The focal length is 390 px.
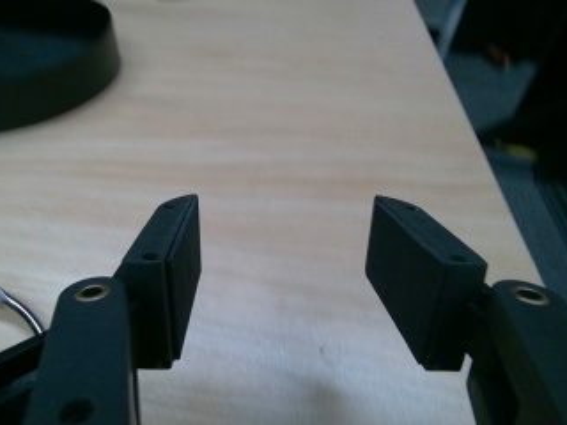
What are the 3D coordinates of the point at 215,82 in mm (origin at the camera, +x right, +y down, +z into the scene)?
(-46, -88, 256)

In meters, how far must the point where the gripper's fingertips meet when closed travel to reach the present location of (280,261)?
0.043

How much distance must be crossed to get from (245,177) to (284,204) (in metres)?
0.026

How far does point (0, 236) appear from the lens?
150mm

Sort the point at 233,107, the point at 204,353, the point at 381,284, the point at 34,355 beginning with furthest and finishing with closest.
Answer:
1. the point at 233,107
2. the point at 204,353
3. the point at 381,284
4. the point at 34,355

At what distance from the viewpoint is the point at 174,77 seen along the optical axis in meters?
0.258

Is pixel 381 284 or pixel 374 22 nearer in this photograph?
pixel 381 284

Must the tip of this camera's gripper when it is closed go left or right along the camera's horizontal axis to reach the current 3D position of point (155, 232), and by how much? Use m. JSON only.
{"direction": "left", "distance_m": 0.027}

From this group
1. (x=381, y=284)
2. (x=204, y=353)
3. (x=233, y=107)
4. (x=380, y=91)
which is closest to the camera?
(x=381, y=284)

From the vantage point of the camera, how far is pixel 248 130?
0.715 feet

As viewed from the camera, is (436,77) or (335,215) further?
(436,77)

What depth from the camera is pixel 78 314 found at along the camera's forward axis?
59 mm

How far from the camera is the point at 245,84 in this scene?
25.7cm

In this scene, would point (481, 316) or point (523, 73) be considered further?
point (523, 73)

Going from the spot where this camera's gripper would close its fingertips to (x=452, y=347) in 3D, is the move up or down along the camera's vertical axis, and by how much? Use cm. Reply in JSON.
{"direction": "down", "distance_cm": 2.0}

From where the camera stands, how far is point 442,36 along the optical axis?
1490 mm

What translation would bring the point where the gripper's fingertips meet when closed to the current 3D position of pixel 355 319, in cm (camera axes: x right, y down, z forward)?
(2.5, 3.2, 2.6)

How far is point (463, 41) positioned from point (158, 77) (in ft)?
5.843

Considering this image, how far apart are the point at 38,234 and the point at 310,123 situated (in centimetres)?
15.3

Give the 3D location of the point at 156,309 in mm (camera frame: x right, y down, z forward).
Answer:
(-24, 18, 70)

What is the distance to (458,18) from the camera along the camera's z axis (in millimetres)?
1455

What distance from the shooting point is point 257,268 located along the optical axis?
0.495ft

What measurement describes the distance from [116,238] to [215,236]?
41 mm

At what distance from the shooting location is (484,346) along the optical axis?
71 mm

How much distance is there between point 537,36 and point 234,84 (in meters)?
1.968

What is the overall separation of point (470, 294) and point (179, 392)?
0.286 ft

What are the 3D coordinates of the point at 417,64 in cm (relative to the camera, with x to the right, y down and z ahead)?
(9.9, -11.1, 29.6)
